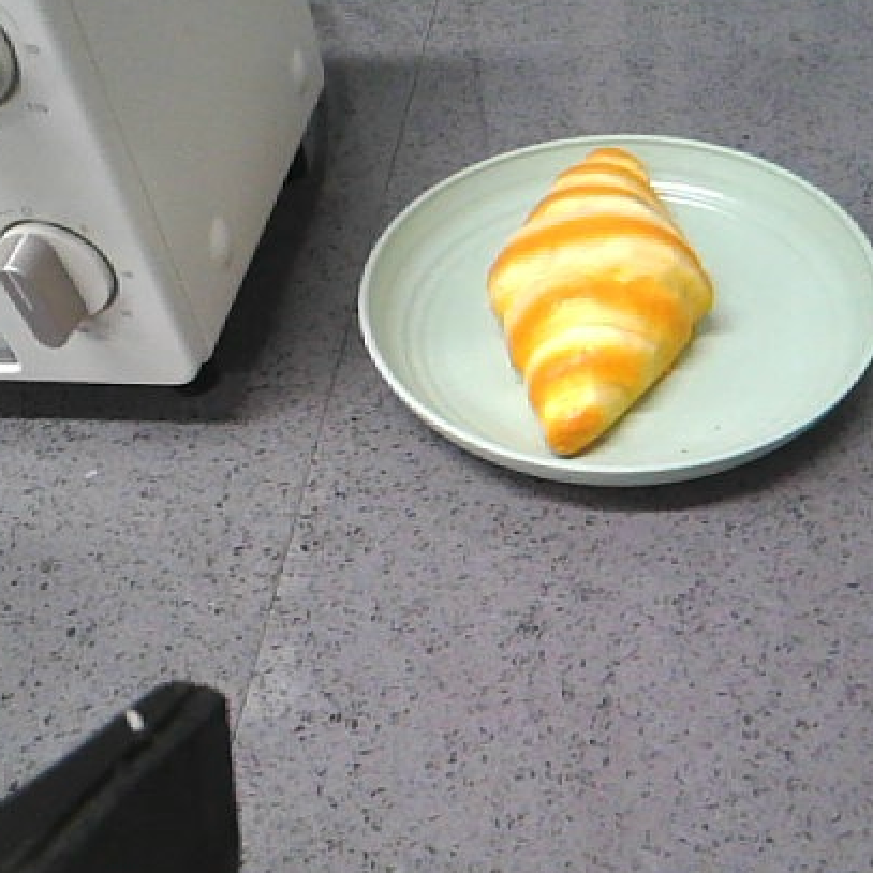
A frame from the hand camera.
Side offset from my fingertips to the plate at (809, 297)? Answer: right by 9.9 centimetres
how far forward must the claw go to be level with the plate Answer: ~31.5 centimetres
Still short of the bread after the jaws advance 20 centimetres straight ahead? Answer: yes
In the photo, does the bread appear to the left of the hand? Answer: no
